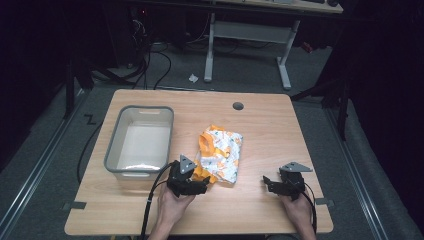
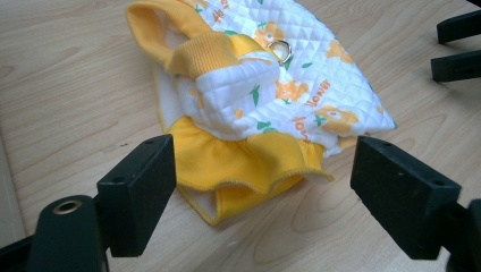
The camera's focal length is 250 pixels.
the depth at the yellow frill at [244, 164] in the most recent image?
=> 13.7 centimeters
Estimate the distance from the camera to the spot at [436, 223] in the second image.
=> 6.6 centimeters
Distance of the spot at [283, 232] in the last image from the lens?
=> 14.6 centimeters
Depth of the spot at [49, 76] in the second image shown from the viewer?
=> 19.4 centimeters
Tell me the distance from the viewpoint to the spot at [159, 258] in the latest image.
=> 13.3 centimeters
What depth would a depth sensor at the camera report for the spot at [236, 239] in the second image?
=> 14.2 centimeters
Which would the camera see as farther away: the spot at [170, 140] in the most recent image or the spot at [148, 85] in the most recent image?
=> The spot at [148, 85] in the most recent image
